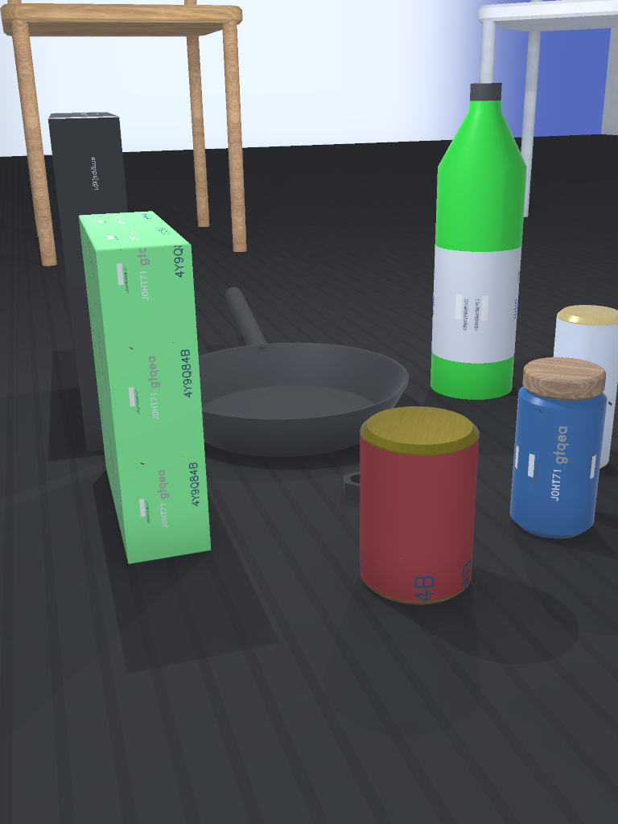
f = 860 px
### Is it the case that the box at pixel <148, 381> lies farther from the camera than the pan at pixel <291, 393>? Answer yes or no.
No.

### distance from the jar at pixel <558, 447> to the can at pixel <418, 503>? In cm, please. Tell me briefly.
Around 13.4 centimeters.

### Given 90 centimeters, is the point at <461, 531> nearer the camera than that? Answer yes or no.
Yes.

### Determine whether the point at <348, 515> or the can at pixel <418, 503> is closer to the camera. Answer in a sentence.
The can at pixel <418, 503> is the nearer one.

